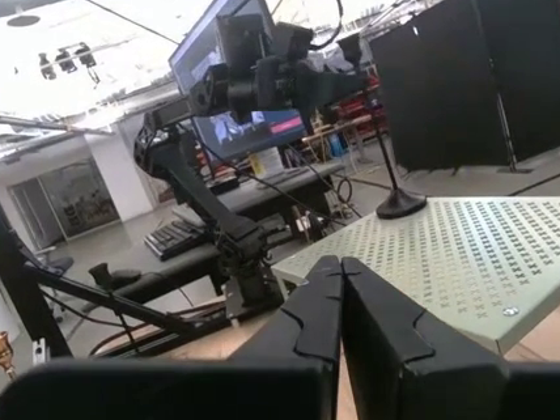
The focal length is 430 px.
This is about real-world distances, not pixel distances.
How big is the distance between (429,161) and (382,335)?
195.85 inches

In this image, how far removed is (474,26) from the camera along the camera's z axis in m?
3.521

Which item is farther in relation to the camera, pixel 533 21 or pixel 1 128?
pixel 1 128

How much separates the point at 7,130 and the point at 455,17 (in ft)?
14.455

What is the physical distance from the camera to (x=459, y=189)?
12.724 feet

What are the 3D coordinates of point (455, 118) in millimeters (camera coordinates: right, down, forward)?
(1742, -905, 4087)

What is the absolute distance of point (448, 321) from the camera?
28.5 centimetres

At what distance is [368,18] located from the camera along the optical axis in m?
4.803

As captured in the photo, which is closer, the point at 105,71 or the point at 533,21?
the point at 533,21

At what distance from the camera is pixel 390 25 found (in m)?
4.791

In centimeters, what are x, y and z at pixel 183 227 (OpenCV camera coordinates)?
(-29.2, 5.1, 131.3)

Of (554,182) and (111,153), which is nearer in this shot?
(554,182)

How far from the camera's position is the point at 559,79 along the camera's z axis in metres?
3.600

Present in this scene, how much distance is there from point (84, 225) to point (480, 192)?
3.897 meters

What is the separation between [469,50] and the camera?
365.8cm

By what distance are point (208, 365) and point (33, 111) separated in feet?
16.579

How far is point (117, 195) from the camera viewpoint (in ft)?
15.194

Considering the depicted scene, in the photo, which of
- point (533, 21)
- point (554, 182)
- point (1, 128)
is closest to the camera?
point (554, 182)

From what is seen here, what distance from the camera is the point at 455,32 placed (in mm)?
3725

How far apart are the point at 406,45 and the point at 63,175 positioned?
381.2 centimetres

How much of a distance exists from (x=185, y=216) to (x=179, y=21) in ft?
12.062

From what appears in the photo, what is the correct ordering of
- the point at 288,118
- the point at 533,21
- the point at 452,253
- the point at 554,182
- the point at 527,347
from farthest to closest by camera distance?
the point at 533,21, the point at 554,182, the point at 288,118, the point at 527,347, the point at 452,253

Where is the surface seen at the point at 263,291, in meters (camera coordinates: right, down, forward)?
(-0.029, 0.152, 0.802)
